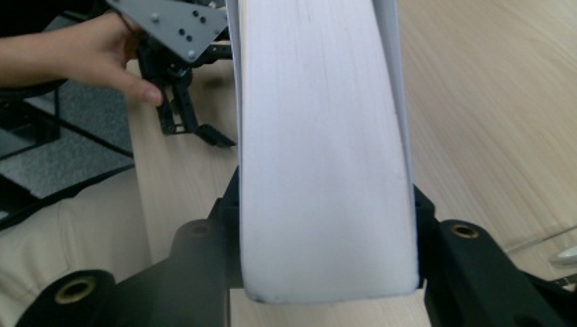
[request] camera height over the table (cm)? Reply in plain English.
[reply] The camera is 29.3 cm above the table.
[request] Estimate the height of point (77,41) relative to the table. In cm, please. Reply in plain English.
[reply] Relative to the table, the height of point (77,41) is 11.0 cm.
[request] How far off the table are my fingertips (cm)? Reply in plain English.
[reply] The fingertips are 18.6 cm off the table.
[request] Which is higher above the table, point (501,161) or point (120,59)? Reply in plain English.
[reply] The one that's higher is point (120,59).
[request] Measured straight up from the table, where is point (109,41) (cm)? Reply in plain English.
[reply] Measured up from the table, point (109,41) is at 10.4 cm.
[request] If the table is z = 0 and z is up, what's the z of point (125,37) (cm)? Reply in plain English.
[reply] Point (125,37) is 10.1 cm above the table.
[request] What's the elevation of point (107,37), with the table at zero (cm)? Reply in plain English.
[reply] Point (107,37) is 10.7 cm above the table.
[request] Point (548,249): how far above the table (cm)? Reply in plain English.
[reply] Point (548,249) is 0.0 cm above the table.
